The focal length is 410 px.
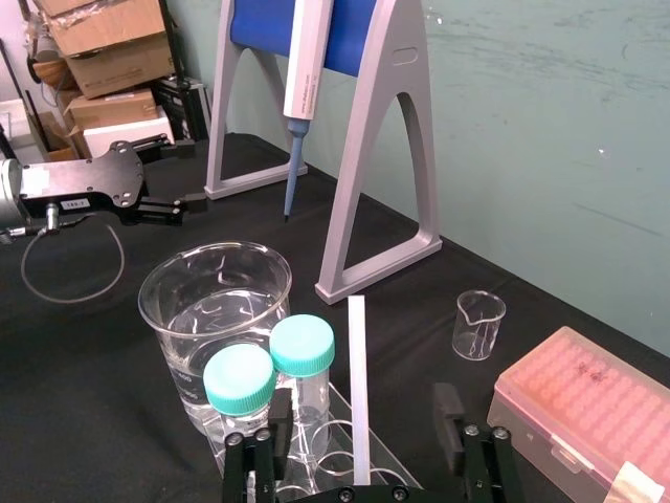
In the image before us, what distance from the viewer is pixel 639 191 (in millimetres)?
552

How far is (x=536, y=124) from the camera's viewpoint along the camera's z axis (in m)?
0.63

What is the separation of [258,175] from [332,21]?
30.7 centimetres

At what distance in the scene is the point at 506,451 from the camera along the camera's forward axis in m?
0.15

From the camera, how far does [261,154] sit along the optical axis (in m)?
0.73

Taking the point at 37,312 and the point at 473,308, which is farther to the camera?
the point at 37,312

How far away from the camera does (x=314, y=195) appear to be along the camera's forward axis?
602 millimetres

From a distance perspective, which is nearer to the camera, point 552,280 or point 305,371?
point 305,371

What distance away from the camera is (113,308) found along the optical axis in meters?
0.41

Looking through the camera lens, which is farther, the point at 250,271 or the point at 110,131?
the point at 110,131

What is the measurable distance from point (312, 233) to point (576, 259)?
0.44 metres

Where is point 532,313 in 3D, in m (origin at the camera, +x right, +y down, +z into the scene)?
(0.188, 0.054, 0.399)

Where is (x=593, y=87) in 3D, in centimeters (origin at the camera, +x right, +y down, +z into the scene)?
(34.1, -22.9, 54.8)

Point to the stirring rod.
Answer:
(358, 389)

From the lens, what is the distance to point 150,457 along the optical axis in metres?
0.29

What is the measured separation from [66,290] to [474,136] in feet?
2.15

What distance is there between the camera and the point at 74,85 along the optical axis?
1.84 meters

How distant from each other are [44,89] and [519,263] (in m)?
2.38
